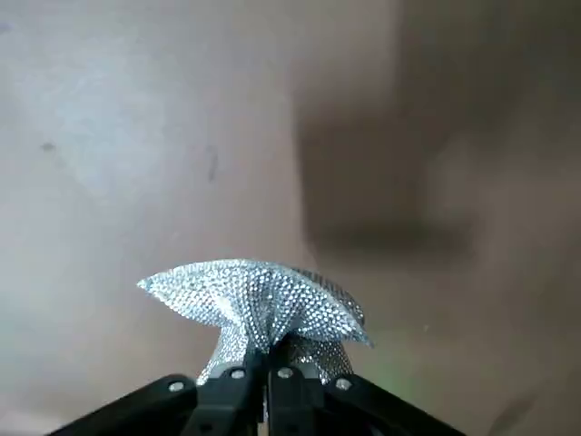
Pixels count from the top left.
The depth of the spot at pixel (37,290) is 28 centimetres.
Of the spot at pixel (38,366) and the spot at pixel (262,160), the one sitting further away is the spot at pixel (38,366).
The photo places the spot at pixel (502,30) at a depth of 12 centimetres.
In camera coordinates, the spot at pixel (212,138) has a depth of 16 centimetres.
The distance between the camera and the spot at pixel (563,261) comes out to 20 centimetres.
